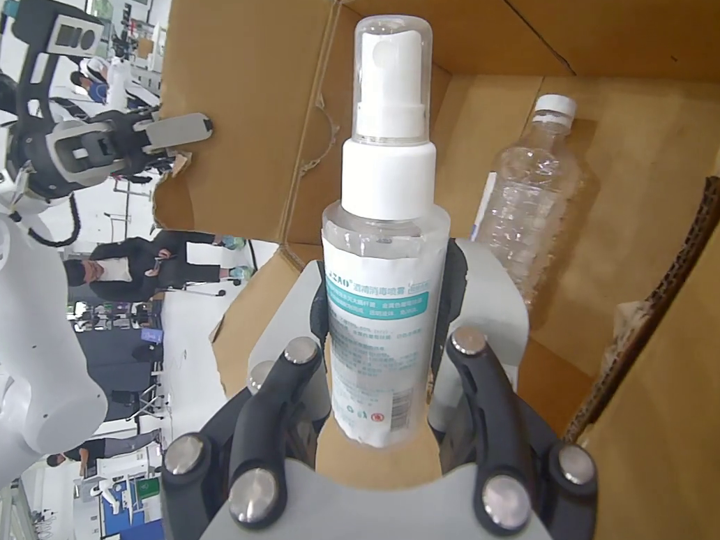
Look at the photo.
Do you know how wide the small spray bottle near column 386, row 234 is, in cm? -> 3.8
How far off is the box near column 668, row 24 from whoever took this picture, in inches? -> 6.5
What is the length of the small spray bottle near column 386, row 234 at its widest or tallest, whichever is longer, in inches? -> 5.4
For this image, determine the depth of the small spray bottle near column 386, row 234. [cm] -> 9.3
